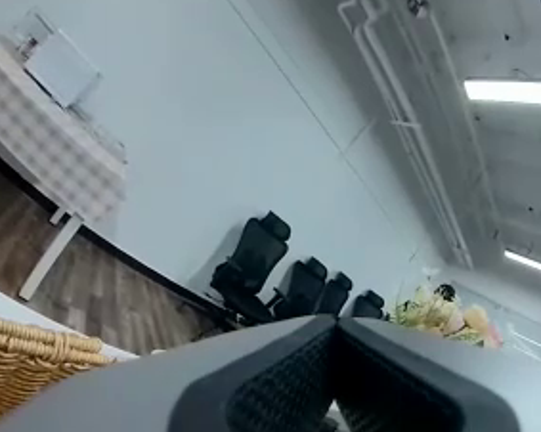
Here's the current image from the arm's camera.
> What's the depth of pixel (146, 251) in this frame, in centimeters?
234.9
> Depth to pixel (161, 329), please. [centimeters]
187.6
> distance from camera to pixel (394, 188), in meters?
3.562
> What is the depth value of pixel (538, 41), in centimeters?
150.7
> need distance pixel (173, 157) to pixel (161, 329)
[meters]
1.233
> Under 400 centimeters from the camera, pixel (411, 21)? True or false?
true
